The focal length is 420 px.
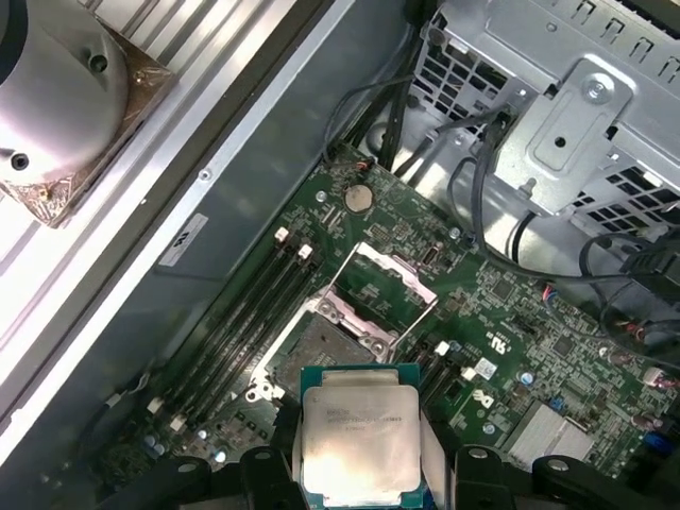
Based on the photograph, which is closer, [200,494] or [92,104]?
[200,494]

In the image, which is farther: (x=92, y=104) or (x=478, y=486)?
(x=92, y=104)

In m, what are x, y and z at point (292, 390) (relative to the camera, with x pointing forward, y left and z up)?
(0.297, 0.032, -0.092)

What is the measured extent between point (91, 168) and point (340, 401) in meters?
0.291

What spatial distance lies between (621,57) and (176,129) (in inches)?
12.11

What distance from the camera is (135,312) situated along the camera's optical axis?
207mm

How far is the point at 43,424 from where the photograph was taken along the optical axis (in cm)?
19.7

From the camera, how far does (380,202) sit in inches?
12.21

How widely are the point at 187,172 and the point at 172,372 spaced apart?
19.2 centimetres

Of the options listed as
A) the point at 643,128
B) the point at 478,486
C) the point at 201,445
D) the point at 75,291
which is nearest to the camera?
the point at 478,486

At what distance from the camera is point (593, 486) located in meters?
0.097

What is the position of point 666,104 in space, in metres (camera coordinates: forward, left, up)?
(0.227, -0.179, 0.084)

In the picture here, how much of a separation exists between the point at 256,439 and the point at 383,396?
0.174 meters

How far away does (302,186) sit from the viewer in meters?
0.312

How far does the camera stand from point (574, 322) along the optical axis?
29.9 cm

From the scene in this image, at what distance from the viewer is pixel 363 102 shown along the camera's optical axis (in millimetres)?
315

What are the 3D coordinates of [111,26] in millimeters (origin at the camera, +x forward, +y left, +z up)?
(344, 187, 193)

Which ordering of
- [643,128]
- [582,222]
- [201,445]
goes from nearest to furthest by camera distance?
[643,128]
[201,445]
[582,222]

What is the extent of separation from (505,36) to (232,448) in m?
0.316

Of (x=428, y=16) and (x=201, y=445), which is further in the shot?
(x=201, y=445)

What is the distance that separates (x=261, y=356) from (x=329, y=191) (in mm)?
129

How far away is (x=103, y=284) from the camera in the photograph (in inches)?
6.26

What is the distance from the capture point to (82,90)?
291 mm
